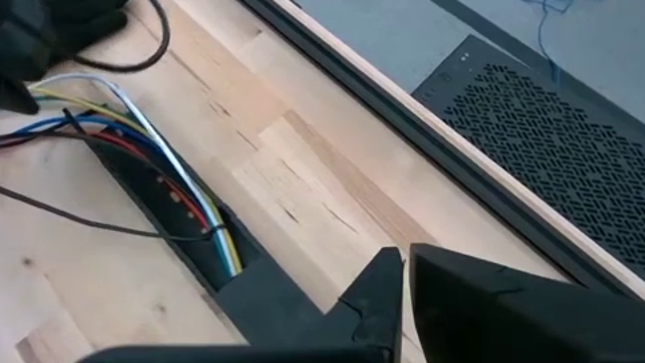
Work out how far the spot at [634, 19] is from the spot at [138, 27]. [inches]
Roughly 66.5 inches.

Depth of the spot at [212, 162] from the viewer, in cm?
Roughly 42.5 centimeters.

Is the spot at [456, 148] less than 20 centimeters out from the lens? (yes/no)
No.

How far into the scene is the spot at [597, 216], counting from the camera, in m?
Roughly 0.613 meters.

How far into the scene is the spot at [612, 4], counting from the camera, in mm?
Roughly 1498 millimeters.

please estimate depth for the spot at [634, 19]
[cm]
Roughly 145.7 centimeters.

